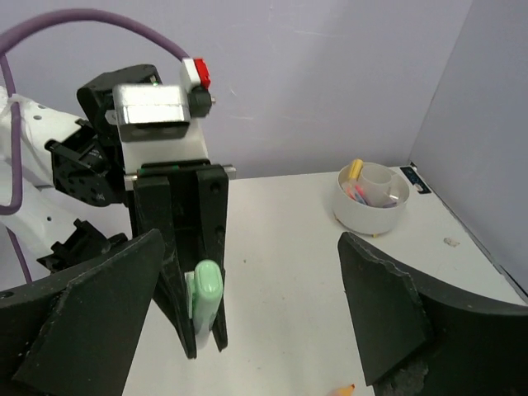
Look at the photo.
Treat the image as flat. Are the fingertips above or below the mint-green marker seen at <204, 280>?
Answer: The fingertips appear above the mint-green marker seen at <204, 280> in the image.
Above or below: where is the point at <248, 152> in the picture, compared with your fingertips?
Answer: The point at <248, 152> appears above the fingertips in the picture.
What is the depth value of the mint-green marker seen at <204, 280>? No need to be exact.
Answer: The camera is 17 cm from the mint-green marker seen at <204, 280>.
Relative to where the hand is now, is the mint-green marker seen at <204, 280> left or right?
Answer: For the mint-green marker seen at <204, 280>, it's left.
